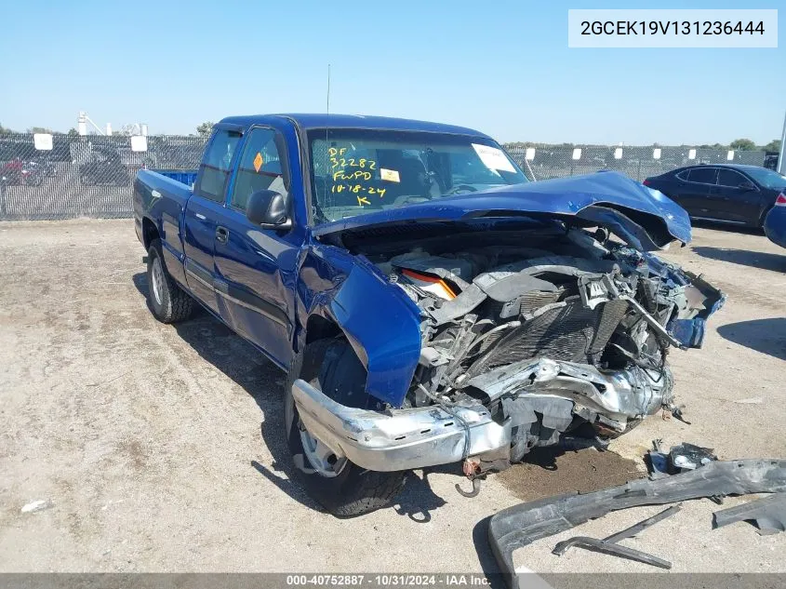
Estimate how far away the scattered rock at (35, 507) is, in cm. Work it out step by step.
Opposite edges: (20, 511), (49, 502)
Real size: about 15.5 cm
Size in the image = sqrt((49 - 20)^2 + (511 - 502)^2) = 30 px
Focal length: about 650 px
Depth = focal length * real size / size in the image = 650 * 15.5 / 30 = 335.8 cm
